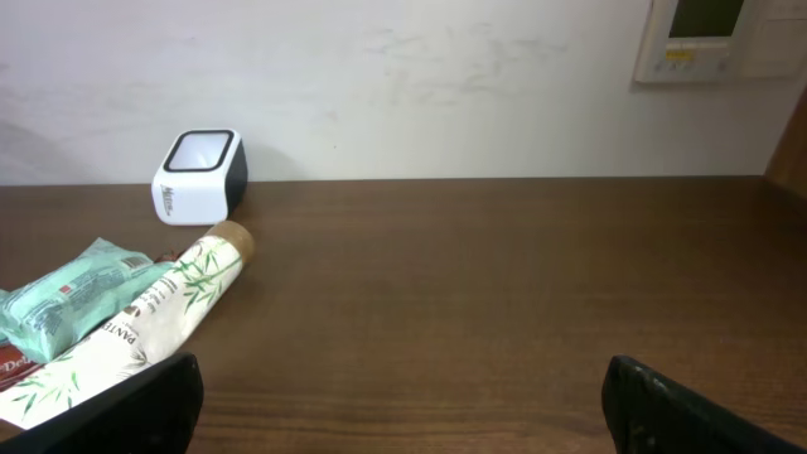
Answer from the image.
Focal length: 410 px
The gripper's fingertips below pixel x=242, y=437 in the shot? No.
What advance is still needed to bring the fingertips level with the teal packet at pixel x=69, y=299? Roughly 172 mm ahead of the tips.
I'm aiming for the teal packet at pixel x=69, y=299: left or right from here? The answer is left.
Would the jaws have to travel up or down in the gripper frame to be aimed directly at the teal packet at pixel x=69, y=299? Move the gripper down.
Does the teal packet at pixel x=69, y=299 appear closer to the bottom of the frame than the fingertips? No.
